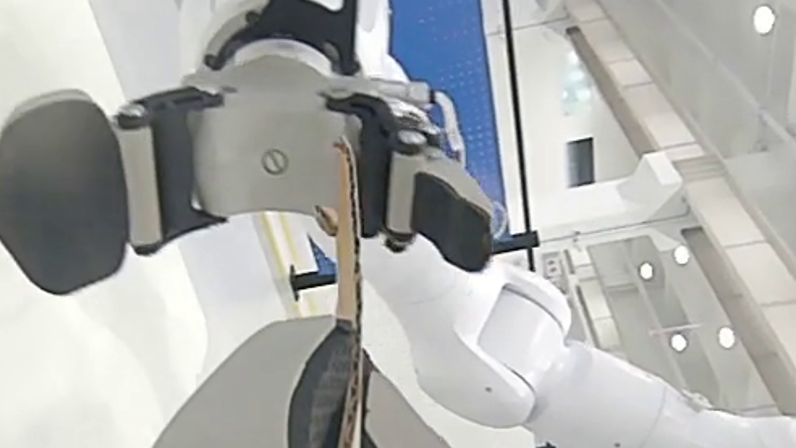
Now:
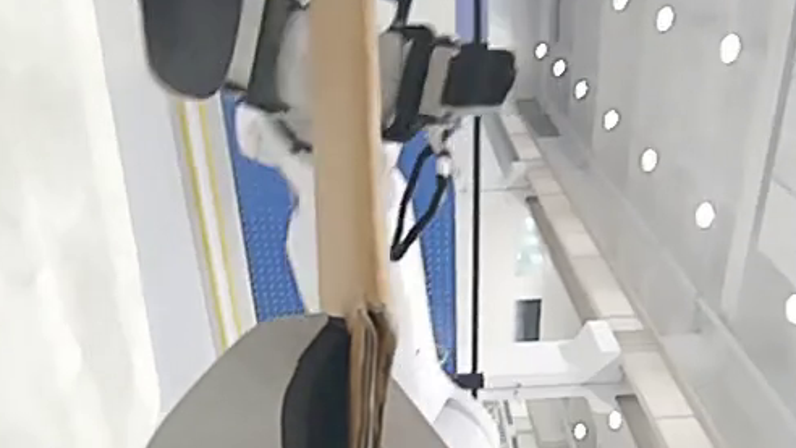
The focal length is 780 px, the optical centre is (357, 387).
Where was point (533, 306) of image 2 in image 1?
[584, 146]
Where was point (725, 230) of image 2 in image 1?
[787, 32]
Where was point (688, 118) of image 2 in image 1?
out of view
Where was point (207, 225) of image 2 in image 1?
hidden
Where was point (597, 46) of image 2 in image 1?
out of view
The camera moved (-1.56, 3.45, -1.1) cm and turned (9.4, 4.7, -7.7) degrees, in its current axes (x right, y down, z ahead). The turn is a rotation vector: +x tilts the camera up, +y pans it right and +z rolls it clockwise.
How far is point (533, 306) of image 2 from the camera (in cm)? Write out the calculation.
In image 1: (584, 146)
Lens distortion: small
Corrected for the turn = (584, 146) rotated by (-9.4, -4.7, 7.7) degrees = (530, 310)
Parallax in y = 310 - 306 = 4 px, too small to triangulate
Estimated depth ≈ 691.3 cm
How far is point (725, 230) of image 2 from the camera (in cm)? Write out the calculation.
In image 1: (787, 32)
Lens distortion: too large to triangulate
Estimated depth ≈ 582.8 cm
